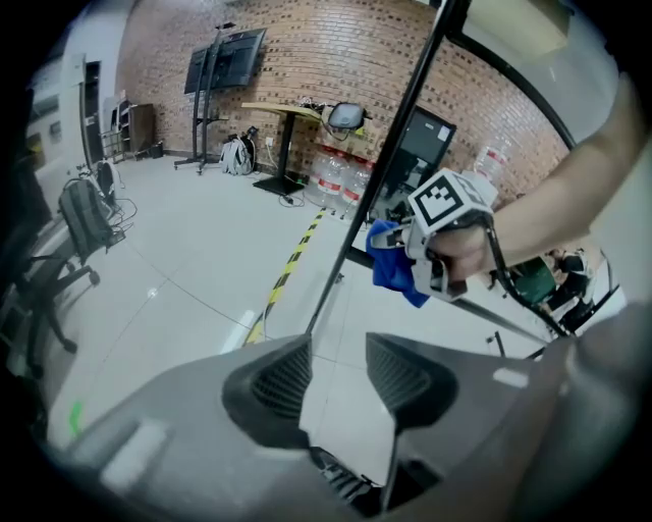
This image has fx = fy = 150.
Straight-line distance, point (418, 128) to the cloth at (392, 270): 1120mm.
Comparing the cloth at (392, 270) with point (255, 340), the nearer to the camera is the cloth at (392, 270).
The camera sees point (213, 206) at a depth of 846mm.
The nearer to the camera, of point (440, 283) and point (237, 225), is point (440, 283).
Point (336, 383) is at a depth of 410mm.
